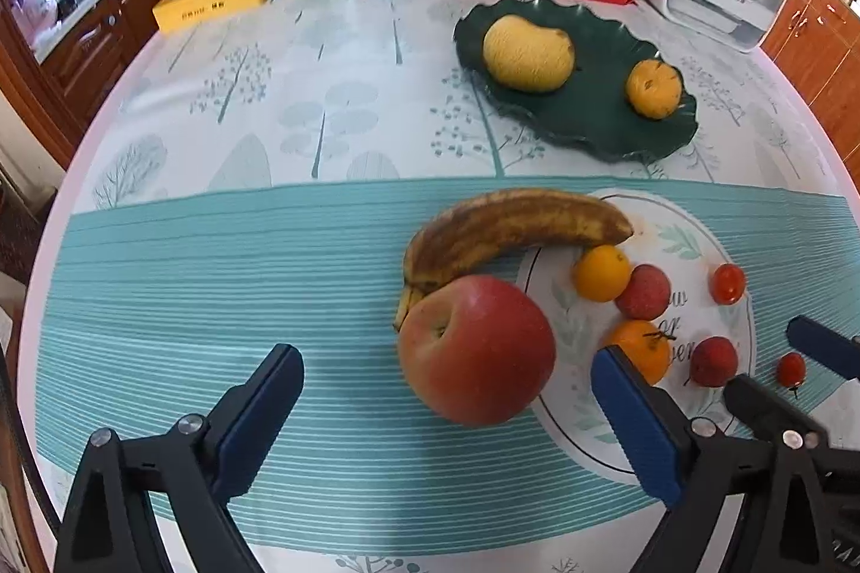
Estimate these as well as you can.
Operator: Looking at this photo, what's the depth of the apple located at (x=476, y=344)?
A) 211 mm
B) 83 mm
C) 132 mm
D) 52 mm
Robot: C
Operator: will need to grip the apple located at (x=476, y=344), how wide is it
A) 38 mm
B) 61 mm
C) 23 mm
D) 100 mm
Robot: B
Operator: Find the depth of the banana located at (x=473, y=232).
A) 75 mm
B) 189 mm
C) 299 mm
D) 119 mm
Robot: B
Operator: From this vantage point, how far off is the green plate located at (x=588, y=114)?
A) 275 mm
B) 151 mm
Robot: A
